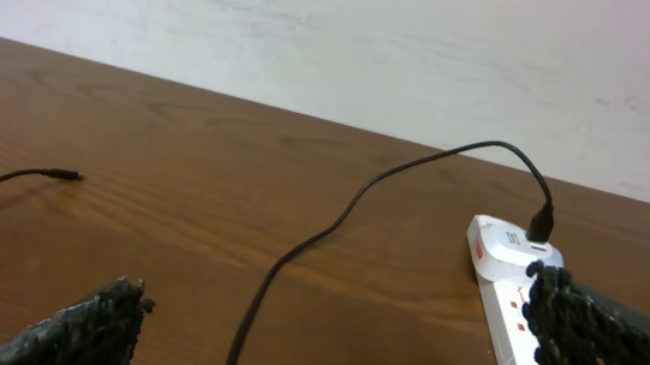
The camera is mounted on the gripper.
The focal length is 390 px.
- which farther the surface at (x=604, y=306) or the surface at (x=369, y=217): the surface at (x=369, y=217)
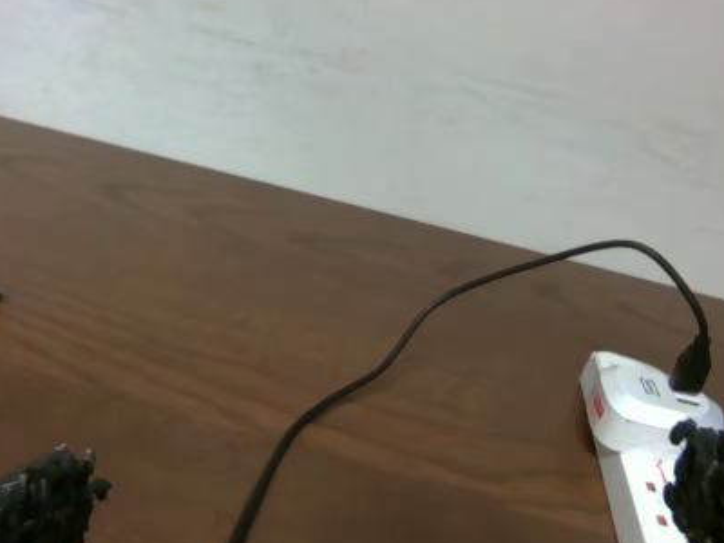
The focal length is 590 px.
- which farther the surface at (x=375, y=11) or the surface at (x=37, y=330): the surface at (x=375, y=11)
